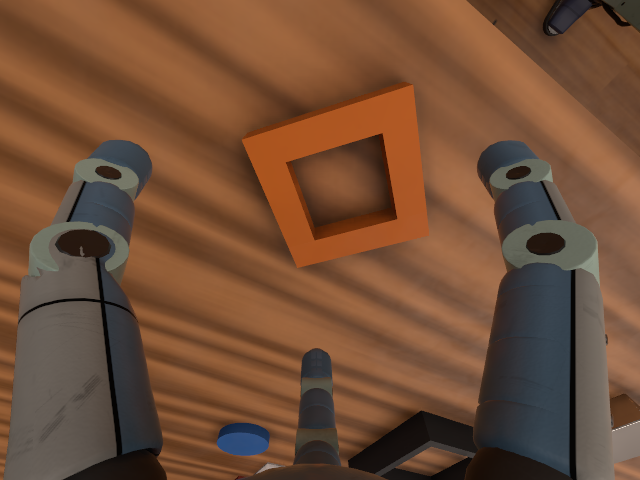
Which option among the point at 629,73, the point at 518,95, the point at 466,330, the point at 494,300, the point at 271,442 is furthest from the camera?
the point at 629,73

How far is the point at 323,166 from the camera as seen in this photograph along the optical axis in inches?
7.80

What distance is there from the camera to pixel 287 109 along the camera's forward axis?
0.178m

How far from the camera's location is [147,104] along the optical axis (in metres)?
0.175

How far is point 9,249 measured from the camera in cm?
23.1

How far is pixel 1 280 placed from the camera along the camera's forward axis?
24.8cm

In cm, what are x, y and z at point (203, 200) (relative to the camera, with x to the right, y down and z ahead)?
(-8.4, -2.9, 21.1)

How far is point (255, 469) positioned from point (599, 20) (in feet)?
4.642

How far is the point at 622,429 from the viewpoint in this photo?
0.351m

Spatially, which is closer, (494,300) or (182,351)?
(494,300)

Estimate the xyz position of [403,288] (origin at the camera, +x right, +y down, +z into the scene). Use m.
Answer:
(0.075, 0.043, 0.261)

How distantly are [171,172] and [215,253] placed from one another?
7.0 centimetres

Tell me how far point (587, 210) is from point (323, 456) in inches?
9.92

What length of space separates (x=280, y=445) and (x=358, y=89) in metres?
0.473

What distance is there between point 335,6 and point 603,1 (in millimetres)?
1009

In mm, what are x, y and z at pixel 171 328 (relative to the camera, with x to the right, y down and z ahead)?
(-145, 87, 285)

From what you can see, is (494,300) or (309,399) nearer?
(309,399)

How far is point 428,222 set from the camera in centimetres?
22.4

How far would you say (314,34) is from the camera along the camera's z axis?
0.518 feet

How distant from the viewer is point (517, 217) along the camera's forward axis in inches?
3.07

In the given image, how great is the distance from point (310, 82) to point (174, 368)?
0.318 meters

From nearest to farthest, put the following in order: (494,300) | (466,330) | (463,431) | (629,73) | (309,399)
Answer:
(309,399), (494,300), (466,330), (463,431), (629,73)

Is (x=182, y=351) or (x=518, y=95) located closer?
(x=518, y=95)
